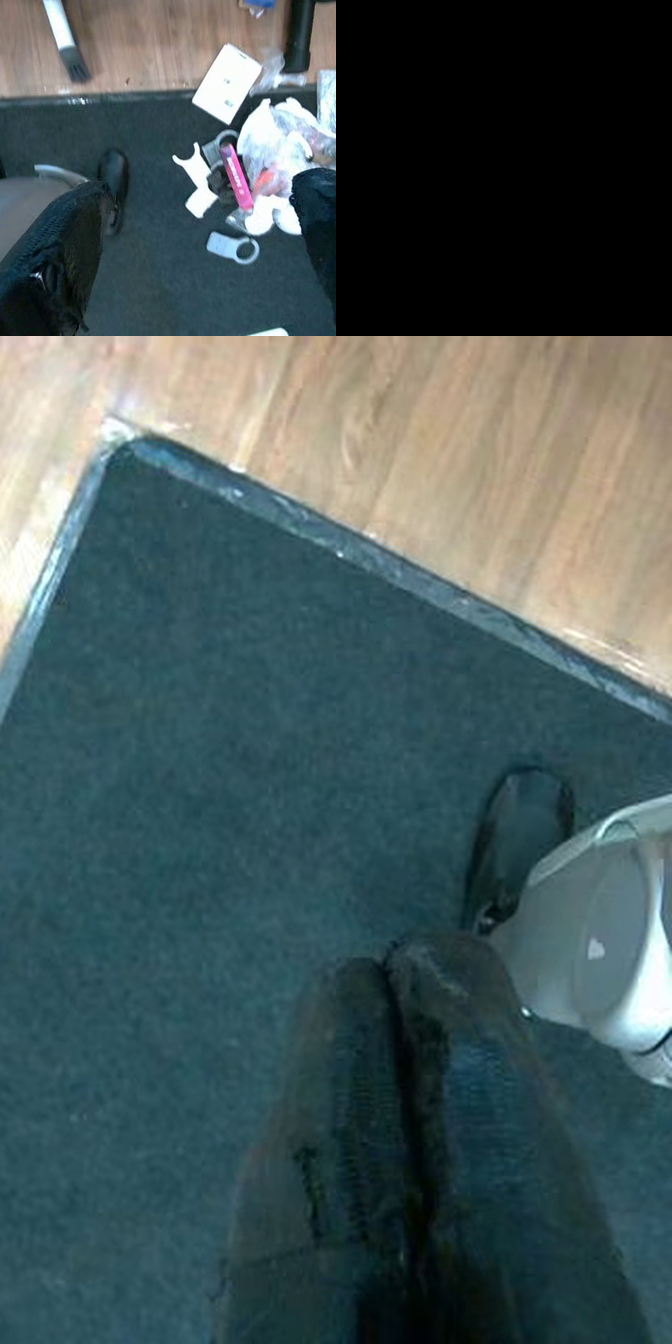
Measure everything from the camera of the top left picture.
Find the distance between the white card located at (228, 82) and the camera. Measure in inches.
24.7 in.
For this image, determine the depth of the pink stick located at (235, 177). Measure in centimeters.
60.6 cm.
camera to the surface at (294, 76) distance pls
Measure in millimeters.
628 mm.
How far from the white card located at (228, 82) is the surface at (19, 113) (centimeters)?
48.0 cm.
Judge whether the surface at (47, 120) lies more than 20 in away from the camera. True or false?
True.
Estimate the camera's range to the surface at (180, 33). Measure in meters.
0.630 m.
